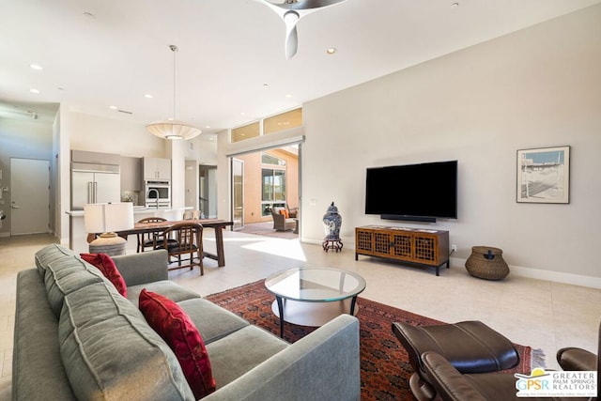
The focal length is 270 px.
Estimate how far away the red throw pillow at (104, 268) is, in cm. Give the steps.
Edge pixels: (81, 253), (126, 296)
True span ≈ 40.2 cm
Span in the image = √((126 - 81)² + (296 - 253)²) = 62 px
Depth = focal length × true span / span in the image = 270 × 40.2 / 62 = 175.1 cm
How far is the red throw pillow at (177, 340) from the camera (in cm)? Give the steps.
Edge pixels: (143, 288), (210, 394)
True span ≈ 41.6 cm
Span in the image = √((210 - 143)² + (394 - 288)²) = 125 px
Depth = focal length × true span / span in the image = 270 × 41.6 / 125 = 89.9 cm
